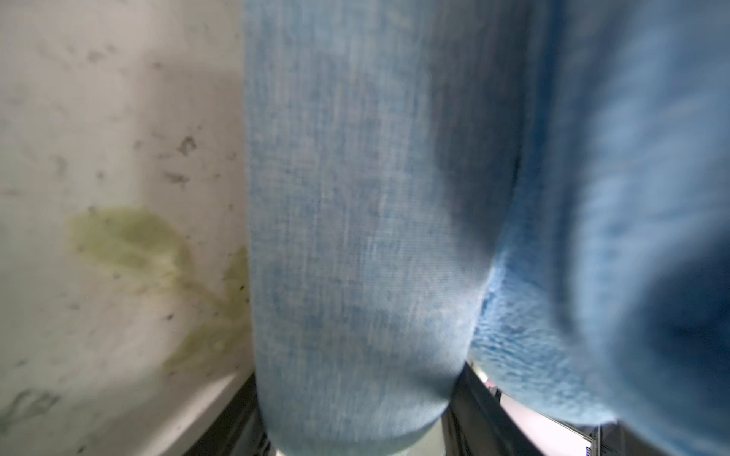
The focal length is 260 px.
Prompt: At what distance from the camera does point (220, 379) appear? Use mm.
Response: Its depth is about 81 mm.

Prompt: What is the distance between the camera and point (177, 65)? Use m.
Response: Point (177, 65) sits about 0.055 m away.

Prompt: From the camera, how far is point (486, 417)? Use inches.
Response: Roughly 2.8 in from the viewpoint.

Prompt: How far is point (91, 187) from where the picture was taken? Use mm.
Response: The camera is 49 mm from point (91, 187).

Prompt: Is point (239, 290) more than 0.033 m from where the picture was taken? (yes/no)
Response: Yes.

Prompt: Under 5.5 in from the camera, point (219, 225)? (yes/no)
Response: Yes.

